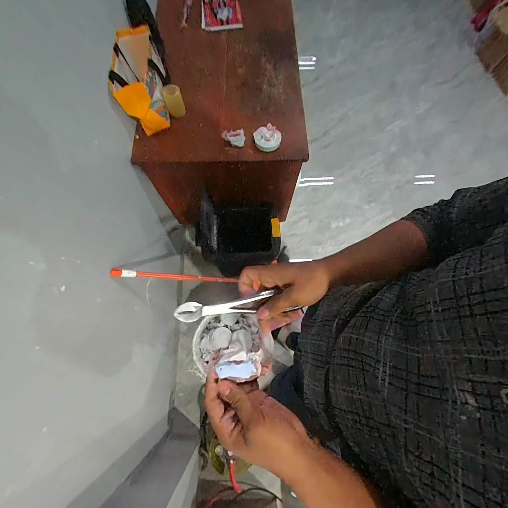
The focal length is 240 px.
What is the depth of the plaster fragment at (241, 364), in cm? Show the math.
Edges: (215, 366), (261, 366)
Physical size ≈ 6.0 cm
Apparent size = 261 - 215 = 46 px
Depth = focal length * physical size / apparent size = 240 * 6.0 / 46 = 31.3 cm
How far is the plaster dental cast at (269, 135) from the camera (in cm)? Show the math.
Edges: (268, 122), (268, 152)
Physical size ≈ 11.2 cm
Apparent size = 152 - 122 = 30 px
Depth = focal length * physical size / apparent size = 240 * 11.2 / 30 = 89.6 cm
